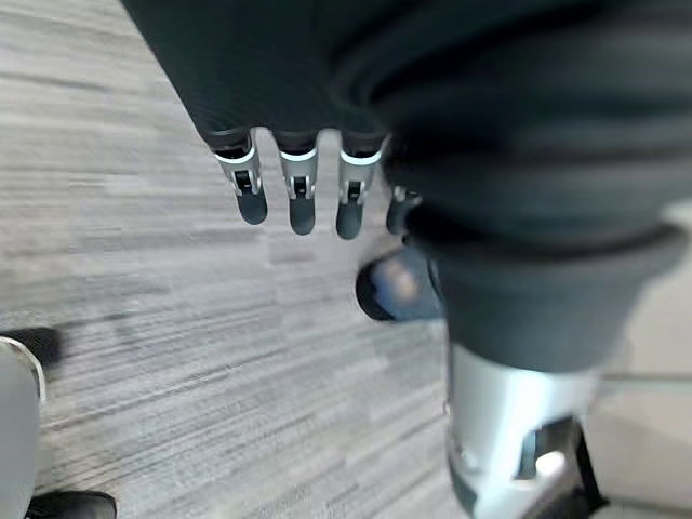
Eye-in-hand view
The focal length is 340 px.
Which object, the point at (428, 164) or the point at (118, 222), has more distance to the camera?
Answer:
the point at (118, 222)
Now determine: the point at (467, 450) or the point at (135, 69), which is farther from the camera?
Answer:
the point at (135, 69)
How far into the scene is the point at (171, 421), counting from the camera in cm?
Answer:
52.8 centimeters
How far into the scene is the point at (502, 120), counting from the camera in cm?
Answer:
5.0 centimeters
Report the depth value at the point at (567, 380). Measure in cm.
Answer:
7.0 centimeters
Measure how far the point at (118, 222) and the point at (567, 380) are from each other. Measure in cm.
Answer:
61.9 centimeters
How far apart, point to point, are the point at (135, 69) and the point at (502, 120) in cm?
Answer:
72.3 centimeters
